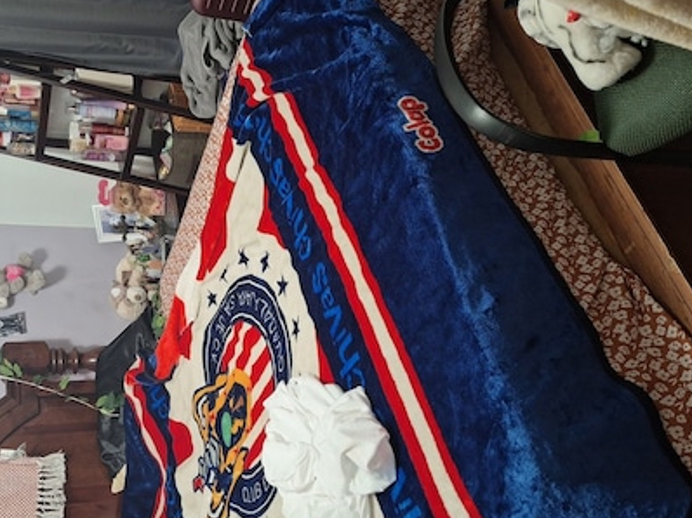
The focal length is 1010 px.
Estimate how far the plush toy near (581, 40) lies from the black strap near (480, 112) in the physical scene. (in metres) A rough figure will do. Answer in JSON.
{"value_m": 0.2}
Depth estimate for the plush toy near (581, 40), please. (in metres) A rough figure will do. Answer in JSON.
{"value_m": 1.8}
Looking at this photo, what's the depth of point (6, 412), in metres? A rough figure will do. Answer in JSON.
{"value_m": 3.9}
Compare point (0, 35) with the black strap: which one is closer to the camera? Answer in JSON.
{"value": "black strap"}
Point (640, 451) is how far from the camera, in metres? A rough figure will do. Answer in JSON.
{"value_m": 1.8}
